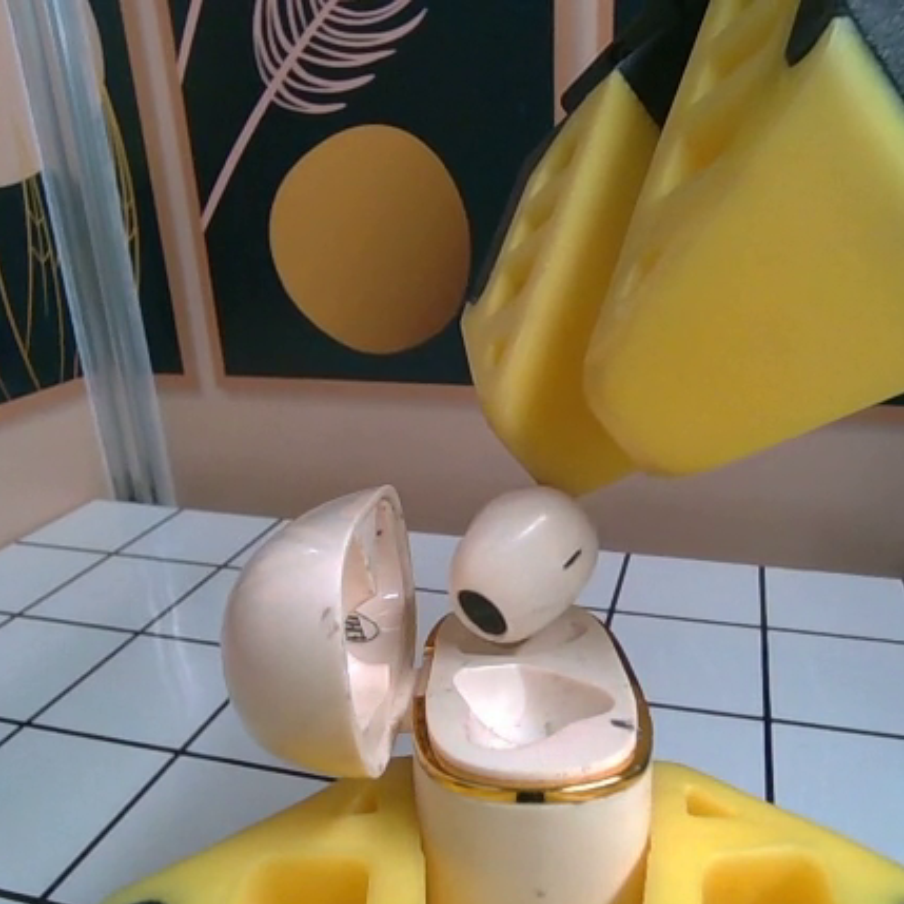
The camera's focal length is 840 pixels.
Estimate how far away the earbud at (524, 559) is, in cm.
8.7
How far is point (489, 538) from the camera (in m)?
0.086
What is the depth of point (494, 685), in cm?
8.5
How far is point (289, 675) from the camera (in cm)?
7.7
